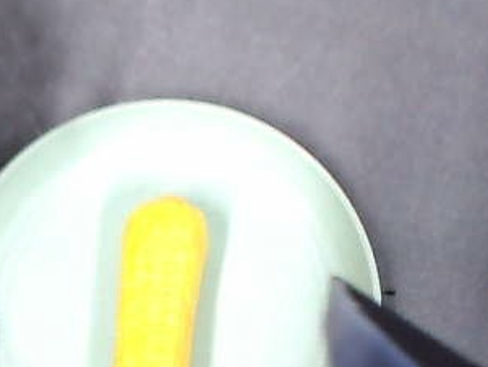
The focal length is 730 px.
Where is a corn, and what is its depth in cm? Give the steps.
Pixel: (167, 234)
Edge pixels: (116, 348), (190, 355)
Size in the image = √((190 − 116)² + (355 − 348)²) = 74 px
True size ≈ 3.2 cm
Distance from the camera = focal length × true size ÷ size in the image = 730 × 3.2 ÷ 74 = 31.6 cm
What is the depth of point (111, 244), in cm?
36.6
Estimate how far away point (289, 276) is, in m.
0.350
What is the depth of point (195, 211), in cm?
33.7
